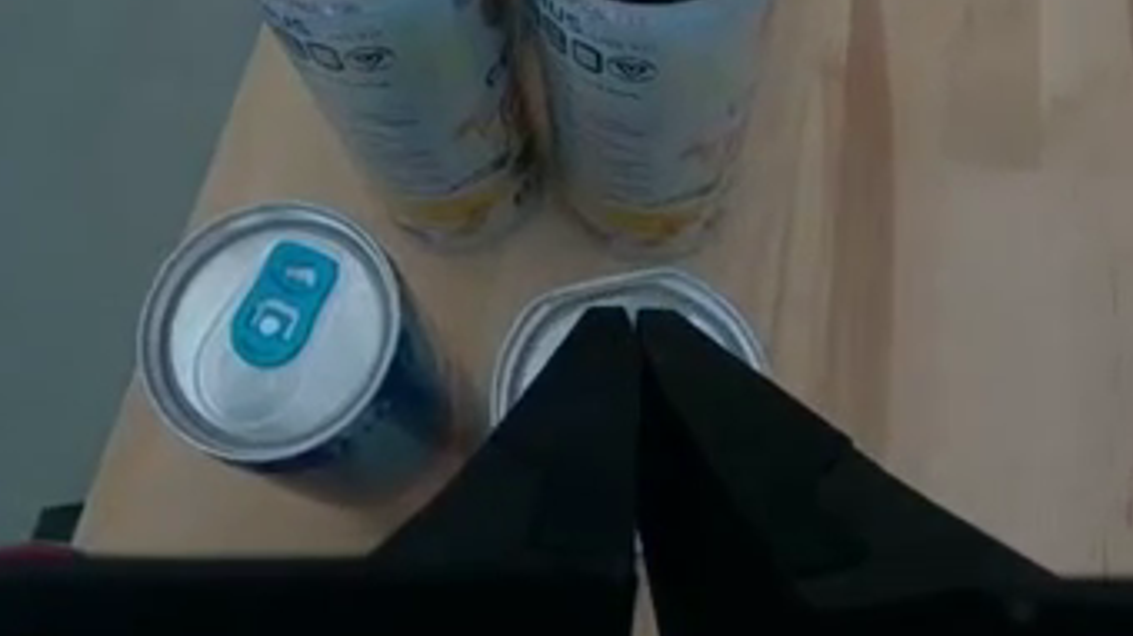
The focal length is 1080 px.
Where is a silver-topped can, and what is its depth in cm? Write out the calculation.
Pixel: (291, 367)
Opposite edges: (169, 420), (413, 304)
Size in the image = √((413 - 169)² + (420 - 304)²) = 270 px
Real size ≈ 5.1 cm
Depth = focal length × real size / size in the image = 1080 × 5.1 / 270 = 20.4 cm
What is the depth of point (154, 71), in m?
1.532
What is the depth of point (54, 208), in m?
1.461
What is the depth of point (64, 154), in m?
1.492
